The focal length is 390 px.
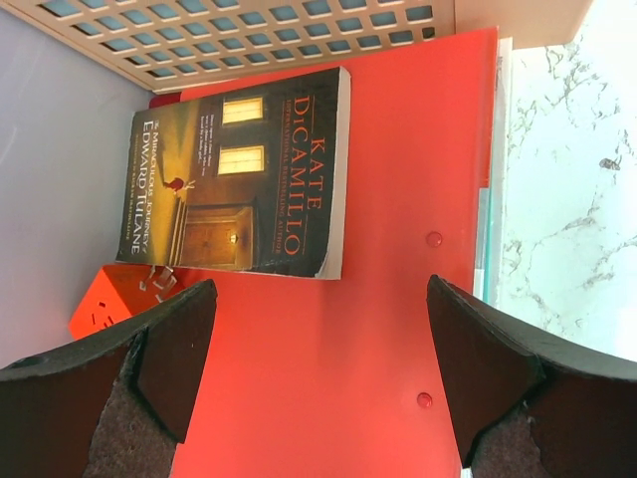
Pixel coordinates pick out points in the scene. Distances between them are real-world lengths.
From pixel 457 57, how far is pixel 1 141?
0.905ft

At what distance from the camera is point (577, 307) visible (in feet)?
0.741

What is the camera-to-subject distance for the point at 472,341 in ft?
0.342

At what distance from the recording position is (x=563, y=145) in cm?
23.4

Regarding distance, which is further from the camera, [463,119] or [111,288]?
[111,288]

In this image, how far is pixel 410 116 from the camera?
22.4 centimetres

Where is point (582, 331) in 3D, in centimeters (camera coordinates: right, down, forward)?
(15.0, 5.3, 22.4)

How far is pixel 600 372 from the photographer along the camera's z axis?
0.063 m

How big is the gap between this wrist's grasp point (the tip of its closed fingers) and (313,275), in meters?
0.076

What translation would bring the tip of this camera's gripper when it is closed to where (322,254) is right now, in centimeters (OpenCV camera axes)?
(0.1, -1.1, 7.7)

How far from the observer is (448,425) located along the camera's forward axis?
20.2 centimetres

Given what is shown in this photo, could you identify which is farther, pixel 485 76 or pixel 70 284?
pixel 70 284

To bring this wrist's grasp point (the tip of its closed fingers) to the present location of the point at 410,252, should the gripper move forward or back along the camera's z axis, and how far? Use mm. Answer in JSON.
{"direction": "forward", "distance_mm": 69}

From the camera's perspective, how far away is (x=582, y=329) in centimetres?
22.5

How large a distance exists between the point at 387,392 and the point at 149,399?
15.5 cm

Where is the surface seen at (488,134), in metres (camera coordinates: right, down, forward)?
(0.085, -0.055, 0.202)

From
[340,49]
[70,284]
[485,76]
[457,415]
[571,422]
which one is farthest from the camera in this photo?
[70,284]

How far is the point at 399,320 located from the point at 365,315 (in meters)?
0.021

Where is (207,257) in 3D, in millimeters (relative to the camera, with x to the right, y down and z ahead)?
(-81, 12, 272)

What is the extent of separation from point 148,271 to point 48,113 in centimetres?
12.7

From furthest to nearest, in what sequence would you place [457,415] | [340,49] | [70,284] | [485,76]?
[70,284]
[340,49]
[485,76]
[457,415]

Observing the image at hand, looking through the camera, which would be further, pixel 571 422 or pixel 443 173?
pixel 443 173

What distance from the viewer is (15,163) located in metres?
0.246

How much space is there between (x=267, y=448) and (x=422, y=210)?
0.185 metres

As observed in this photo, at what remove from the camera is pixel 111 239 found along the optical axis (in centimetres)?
31.9

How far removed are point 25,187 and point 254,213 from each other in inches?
5.93

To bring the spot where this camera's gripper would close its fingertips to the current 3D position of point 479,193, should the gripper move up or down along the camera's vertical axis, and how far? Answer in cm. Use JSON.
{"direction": "up", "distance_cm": 4.3}
